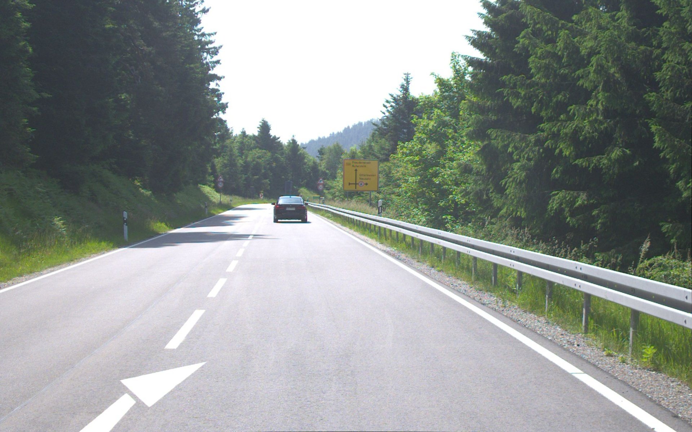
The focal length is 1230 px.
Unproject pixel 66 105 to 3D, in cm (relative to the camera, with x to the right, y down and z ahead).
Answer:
(-1206, -461, 5377)

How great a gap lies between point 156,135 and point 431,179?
19.4 m

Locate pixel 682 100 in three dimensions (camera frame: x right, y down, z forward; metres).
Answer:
(8.79, -2.86, 32.01)

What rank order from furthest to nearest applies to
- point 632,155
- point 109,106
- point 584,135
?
1. point 109,106
2. point 584,135
3. point 632,155

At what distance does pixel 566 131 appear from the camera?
1424 inches

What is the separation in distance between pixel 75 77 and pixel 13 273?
3237cm

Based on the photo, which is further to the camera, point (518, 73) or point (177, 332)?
point (518, 73)

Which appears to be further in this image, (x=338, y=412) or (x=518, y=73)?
(x=518, y=73)

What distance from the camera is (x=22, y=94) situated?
4405 centimetres

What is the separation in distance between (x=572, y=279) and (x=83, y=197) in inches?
1544

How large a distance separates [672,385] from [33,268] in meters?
18.7

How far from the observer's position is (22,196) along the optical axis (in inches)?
1511

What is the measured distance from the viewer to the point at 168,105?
7502cm

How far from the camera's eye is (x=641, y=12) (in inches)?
1462

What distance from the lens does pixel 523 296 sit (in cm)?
1810

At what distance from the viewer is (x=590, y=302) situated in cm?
1454

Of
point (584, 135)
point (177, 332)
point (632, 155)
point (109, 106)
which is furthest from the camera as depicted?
point (109, 106)

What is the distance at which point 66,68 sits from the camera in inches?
2105

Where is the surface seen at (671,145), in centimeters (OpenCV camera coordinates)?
(822, -164, 3096)

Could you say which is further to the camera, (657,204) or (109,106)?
(109,106)

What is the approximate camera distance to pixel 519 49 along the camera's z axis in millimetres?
43765

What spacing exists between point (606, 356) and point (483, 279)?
364 inches

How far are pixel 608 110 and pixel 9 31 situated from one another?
65.4 feet
